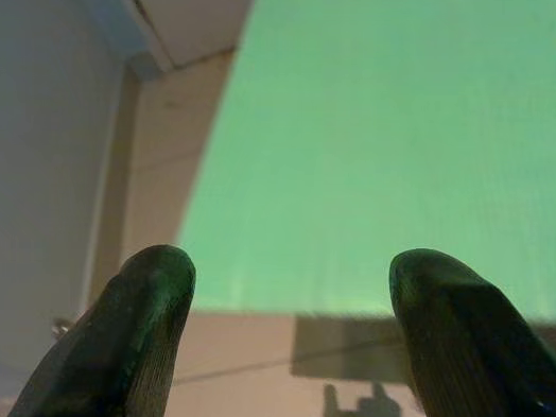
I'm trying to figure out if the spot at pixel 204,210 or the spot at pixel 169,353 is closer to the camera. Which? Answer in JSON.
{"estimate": "spot at pixel 169,353"}
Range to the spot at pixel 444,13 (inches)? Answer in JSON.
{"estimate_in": 11.1}
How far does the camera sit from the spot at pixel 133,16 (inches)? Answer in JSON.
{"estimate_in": 40.9}
